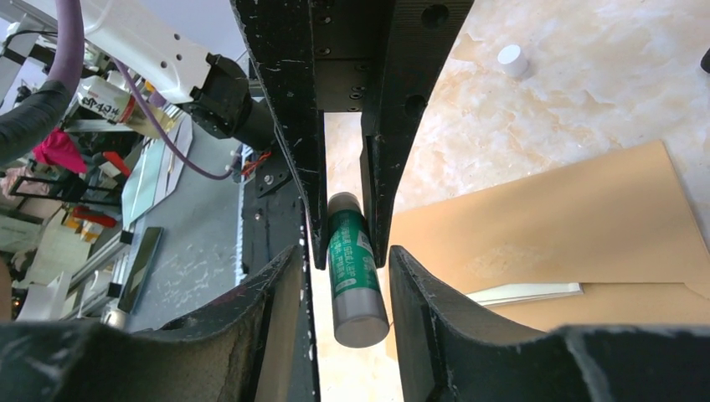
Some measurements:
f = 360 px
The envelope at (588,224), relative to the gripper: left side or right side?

right

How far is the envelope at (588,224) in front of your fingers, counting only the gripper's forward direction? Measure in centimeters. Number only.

6.6

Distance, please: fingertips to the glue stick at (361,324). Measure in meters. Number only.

0.033

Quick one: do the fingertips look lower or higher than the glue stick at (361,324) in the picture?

higher

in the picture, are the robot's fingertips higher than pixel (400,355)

yes

